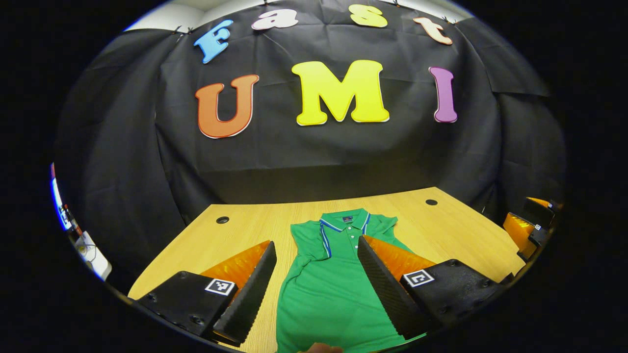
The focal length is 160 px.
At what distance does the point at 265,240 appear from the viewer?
0.448m

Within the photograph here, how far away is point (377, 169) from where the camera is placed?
2.014ft

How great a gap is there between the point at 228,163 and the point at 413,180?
0.818 m

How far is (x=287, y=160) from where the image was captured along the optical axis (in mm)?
566

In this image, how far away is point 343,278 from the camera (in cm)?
28.1

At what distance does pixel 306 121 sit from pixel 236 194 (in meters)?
0.438

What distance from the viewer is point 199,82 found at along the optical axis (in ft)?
1.420

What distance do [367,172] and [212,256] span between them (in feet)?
2.159

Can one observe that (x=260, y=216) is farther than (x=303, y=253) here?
Yes

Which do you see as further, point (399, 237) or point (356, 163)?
point (356, 163)

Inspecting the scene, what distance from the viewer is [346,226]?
487 millimetres

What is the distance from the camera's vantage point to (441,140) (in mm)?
559

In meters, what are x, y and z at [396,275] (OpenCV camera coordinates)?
(0.049, 0.064, 0.065)

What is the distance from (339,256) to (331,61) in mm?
734

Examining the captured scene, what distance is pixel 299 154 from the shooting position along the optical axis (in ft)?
1.843

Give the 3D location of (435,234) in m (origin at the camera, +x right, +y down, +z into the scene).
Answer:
(0.407, 0.208, 0.368)
